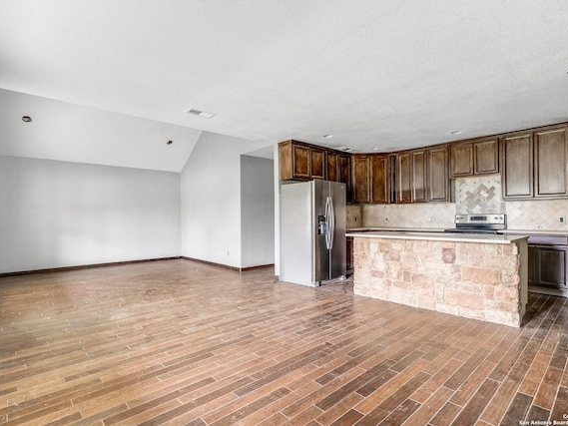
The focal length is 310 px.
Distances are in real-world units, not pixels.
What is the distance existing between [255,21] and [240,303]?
3382 millimetres

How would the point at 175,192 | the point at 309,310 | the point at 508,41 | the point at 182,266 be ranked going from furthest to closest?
1. the point at 175,192
2. the point at 182,266
3. the point at 309,310
4. the point at 508,41

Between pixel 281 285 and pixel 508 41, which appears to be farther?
pixel 281 285

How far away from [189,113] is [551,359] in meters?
4.53

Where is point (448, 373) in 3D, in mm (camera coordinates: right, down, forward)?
(1244, 1214, 2329)

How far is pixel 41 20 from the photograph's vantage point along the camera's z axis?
2134 mm

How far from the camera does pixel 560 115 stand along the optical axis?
4177 mm

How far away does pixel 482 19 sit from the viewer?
212 cm

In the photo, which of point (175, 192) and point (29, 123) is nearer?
point (29, 123)

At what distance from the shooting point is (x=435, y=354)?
264 centimetres

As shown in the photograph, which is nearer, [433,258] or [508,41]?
[508,41]

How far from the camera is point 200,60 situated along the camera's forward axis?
2.68m

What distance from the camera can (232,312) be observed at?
389 centimetres

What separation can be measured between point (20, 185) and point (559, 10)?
895 centimetres

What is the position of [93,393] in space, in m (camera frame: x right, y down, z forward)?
(-1.31, 1.24, 2.13)

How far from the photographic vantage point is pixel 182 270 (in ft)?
23.3

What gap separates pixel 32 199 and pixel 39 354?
18.3ft

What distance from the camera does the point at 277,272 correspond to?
19.9 feet

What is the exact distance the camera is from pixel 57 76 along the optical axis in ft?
9.66

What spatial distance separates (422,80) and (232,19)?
2.00 metres

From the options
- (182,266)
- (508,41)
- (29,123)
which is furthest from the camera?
(182,266)

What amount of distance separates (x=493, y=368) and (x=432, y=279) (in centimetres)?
152

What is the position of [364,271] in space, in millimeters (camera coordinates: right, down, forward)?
(1196, 872, 4568)
